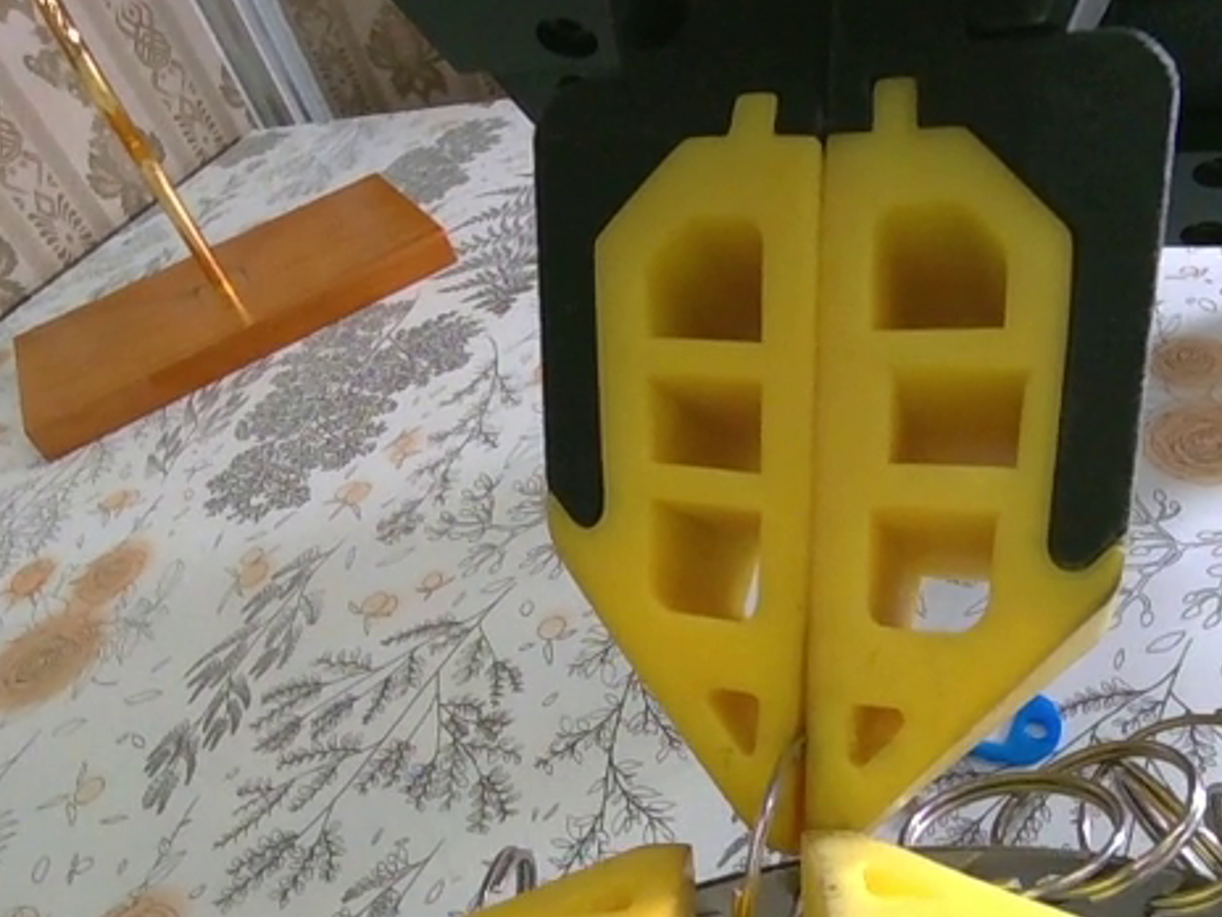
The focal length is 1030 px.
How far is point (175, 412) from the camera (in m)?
0.472
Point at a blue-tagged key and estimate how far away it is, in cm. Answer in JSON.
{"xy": [1033, 733], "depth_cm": 25.1}
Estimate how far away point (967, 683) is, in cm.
8.5
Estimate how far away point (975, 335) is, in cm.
8.1
